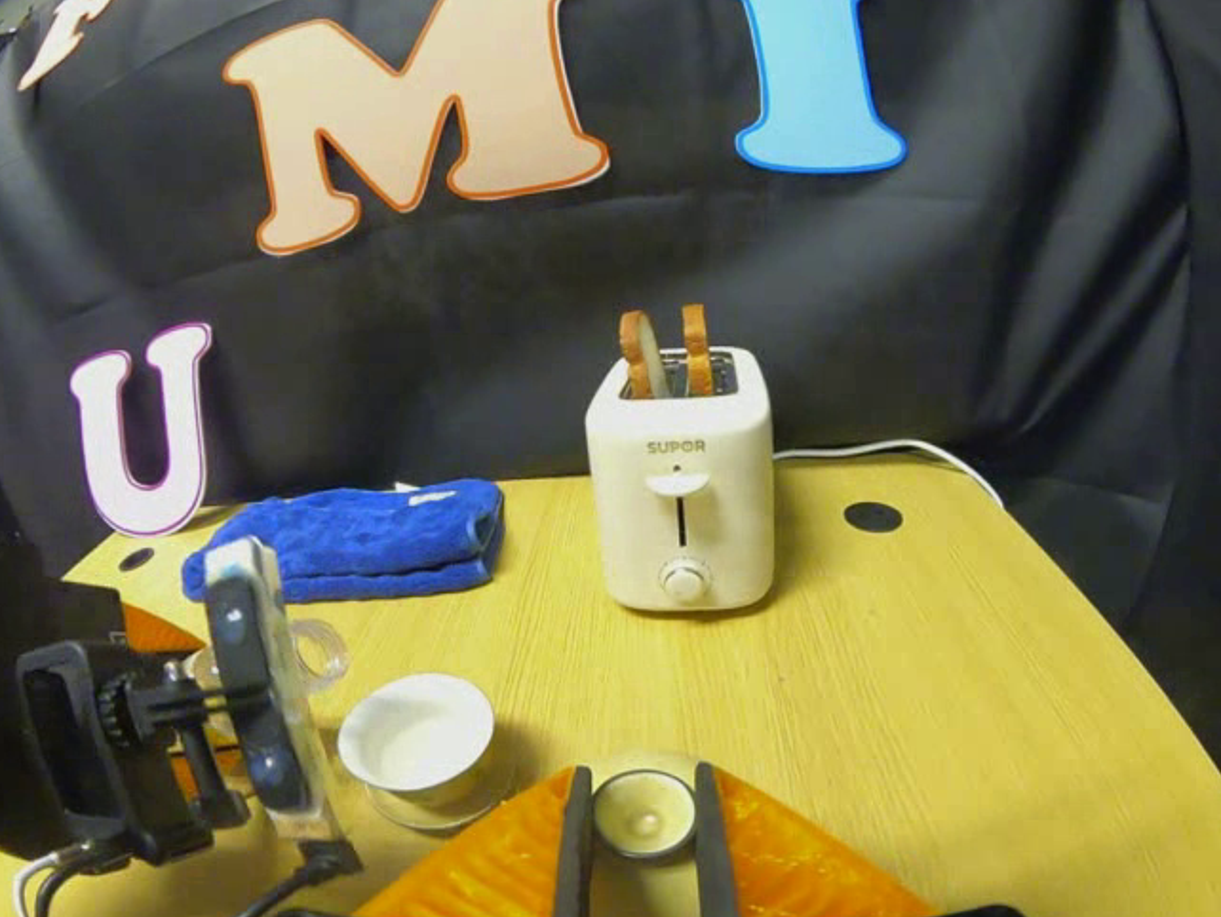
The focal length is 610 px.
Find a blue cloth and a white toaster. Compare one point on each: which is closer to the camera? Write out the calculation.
Blue cloth: at (368, 545), depth ≈ 52.3 cm
White toaster: at (681, 446), depth ≈ 37.3 cm
Depths: 37.3 < 52.3
Closer: white toaster
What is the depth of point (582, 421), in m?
0.655
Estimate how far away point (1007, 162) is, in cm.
42.1
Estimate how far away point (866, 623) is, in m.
0.408
